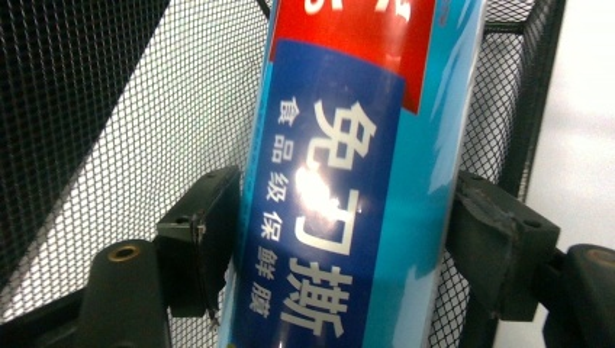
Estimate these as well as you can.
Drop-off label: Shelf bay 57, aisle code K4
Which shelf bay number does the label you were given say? Bay 57
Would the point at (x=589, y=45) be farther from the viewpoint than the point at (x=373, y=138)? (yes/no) yes
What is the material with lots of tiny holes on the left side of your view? Black mesh
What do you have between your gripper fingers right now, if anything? I'm holding a blue and red package with white Chinese writing for cling film.
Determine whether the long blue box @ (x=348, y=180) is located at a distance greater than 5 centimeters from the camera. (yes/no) yes
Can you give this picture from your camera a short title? Cling film package over a mesh container
